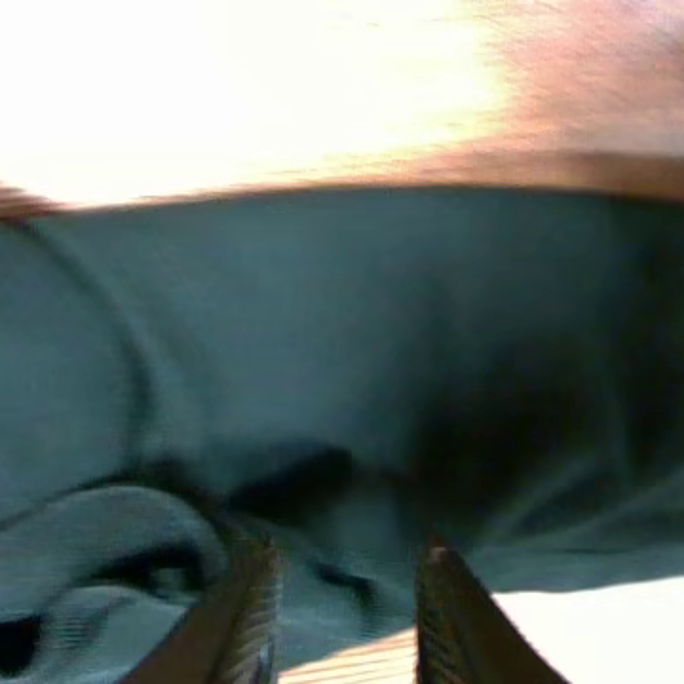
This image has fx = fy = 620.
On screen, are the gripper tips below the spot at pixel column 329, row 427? Yes.
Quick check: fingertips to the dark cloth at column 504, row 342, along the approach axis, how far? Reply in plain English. Approx. 9.1 centimeters.
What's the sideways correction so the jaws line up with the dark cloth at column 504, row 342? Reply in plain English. Approximately 4.5 centimeters to the right.
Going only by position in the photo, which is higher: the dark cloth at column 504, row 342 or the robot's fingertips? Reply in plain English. The dark cloth at column 504, row 342 is higher in the photo.
